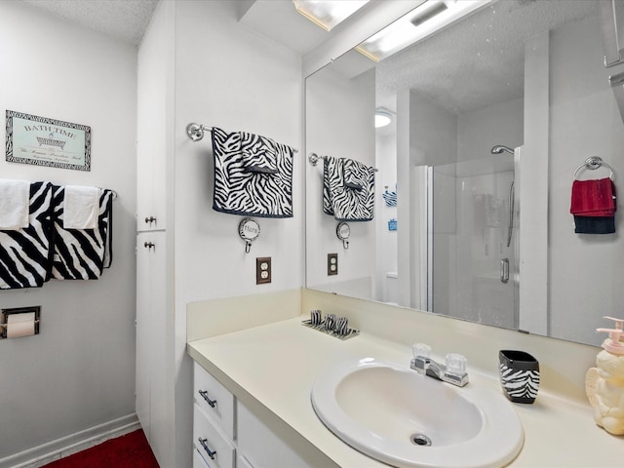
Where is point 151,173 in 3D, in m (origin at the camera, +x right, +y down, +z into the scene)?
(-0.77, -0.29, 1.43)

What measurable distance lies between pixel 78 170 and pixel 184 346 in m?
1.18

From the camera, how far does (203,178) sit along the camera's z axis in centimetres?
122

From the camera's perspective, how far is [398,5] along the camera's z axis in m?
1.14

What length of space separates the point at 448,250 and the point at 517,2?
76cm

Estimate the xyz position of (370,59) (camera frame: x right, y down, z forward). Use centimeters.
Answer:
(25, -75, 128)

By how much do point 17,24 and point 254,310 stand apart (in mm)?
1799

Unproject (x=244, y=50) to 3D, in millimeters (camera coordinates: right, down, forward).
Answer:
(-305, -828, 1337)

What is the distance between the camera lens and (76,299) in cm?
162

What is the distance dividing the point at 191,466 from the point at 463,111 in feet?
5.54

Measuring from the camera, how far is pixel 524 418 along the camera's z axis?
688 mm

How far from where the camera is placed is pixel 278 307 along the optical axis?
144 centimetres

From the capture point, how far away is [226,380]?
91 cm

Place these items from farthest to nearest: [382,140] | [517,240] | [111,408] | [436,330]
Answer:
[111,408], [382,140], [436,330], [517,240]

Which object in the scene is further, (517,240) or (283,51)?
(283,51)

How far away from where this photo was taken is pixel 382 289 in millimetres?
1216

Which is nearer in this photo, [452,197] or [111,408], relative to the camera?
[452,197]

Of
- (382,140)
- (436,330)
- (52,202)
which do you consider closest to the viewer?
(436,330)

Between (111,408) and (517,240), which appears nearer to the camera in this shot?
(517,240)

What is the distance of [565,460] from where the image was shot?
1.83 ft

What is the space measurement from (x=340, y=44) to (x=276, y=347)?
1344mm

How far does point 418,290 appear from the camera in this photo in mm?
1099

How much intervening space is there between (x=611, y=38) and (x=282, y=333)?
1354mm
